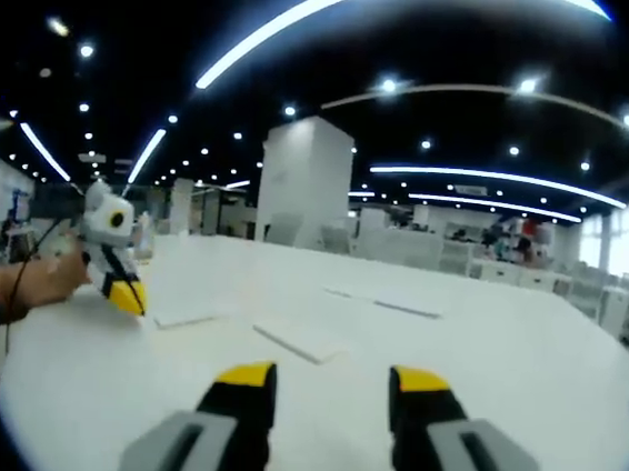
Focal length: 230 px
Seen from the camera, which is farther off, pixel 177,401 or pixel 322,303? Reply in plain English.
Probably pixel 322,303.
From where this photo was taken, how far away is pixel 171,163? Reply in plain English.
Somewhere near 207 inches.
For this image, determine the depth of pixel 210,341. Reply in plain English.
I'd estimate 9 inches.
